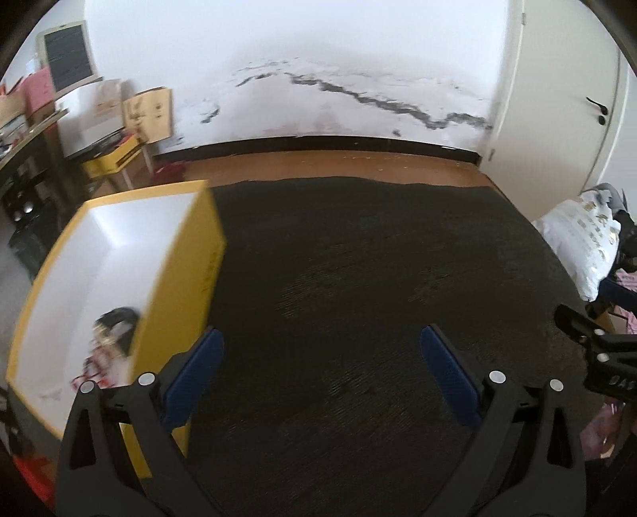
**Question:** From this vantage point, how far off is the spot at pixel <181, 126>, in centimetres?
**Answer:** About 123.2 centimetres

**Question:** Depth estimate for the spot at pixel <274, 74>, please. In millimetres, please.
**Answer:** About 1095 millimetres

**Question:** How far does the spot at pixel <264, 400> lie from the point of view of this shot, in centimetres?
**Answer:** About 20.2 centimetres

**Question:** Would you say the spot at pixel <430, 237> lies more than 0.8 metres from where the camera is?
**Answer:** No

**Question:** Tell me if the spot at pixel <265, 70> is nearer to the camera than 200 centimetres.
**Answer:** Yes

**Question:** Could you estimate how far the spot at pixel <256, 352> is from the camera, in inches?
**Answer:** About 9.2 inches

